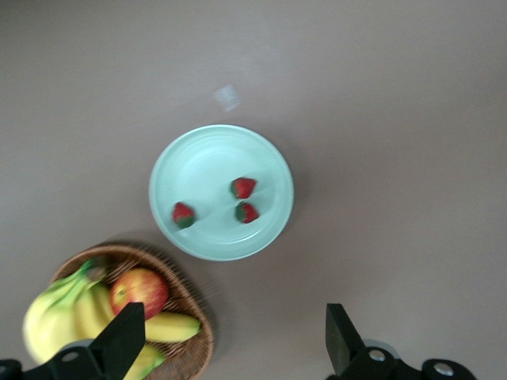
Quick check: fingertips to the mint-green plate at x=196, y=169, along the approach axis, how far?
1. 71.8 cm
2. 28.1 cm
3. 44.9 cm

2.

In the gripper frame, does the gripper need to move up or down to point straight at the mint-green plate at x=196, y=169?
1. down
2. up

2.

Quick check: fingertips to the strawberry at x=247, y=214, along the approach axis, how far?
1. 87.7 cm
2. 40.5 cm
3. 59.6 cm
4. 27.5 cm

4.

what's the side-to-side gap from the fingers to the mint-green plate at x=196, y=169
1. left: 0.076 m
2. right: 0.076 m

1.

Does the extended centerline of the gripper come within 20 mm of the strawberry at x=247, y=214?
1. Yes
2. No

1.

